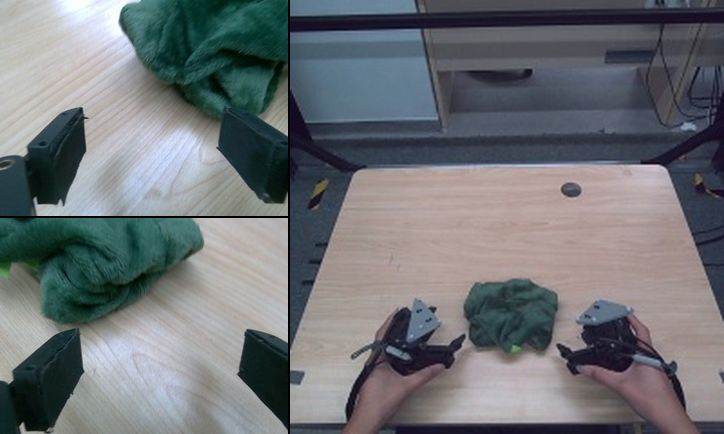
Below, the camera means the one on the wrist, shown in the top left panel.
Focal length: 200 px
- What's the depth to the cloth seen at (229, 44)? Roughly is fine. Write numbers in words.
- four inches
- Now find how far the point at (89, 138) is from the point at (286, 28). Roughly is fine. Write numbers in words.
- five inches
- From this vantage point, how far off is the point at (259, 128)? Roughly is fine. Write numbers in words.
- three inches
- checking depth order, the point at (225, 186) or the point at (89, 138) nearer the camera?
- the point at (225, 186)
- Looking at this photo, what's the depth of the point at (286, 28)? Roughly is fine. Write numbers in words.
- four inches
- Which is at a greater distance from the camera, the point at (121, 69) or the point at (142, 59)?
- the point at (121, 69)
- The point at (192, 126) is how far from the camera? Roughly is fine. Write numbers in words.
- five inches
